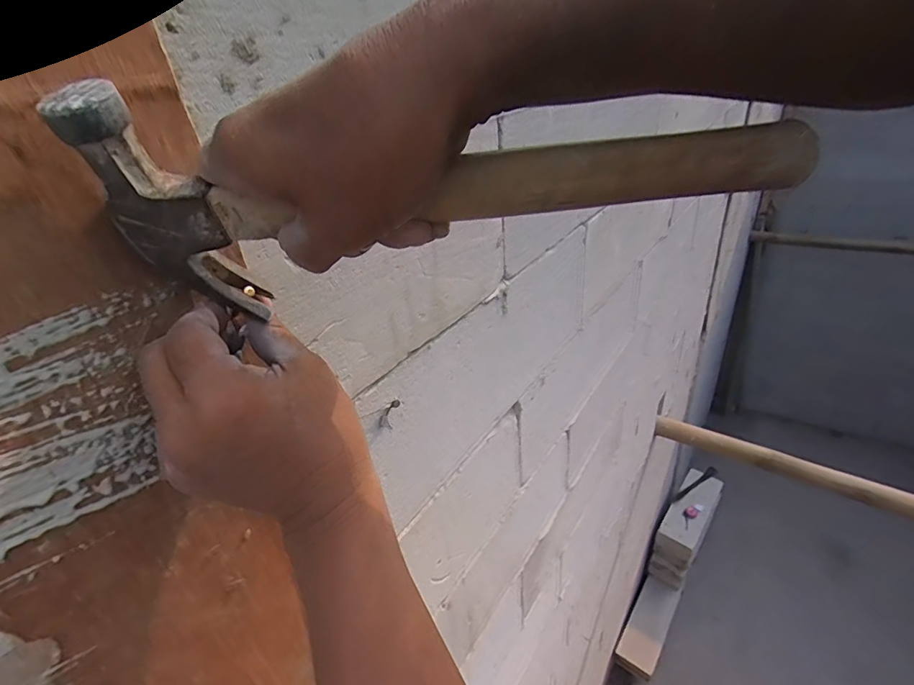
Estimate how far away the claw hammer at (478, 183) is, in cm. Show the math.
Edge pixels: (39, 115), (818, 159)
Physical size across the view: about 36.8 cm
Size in pixels = sqrt((818 - 39)^2 + (159 - 115)^2) = 780 px
Focal length: about 470 px
Depth = focal length * physical size / size in pixels = 470 * 36.8 / 780 = 22.2 cm
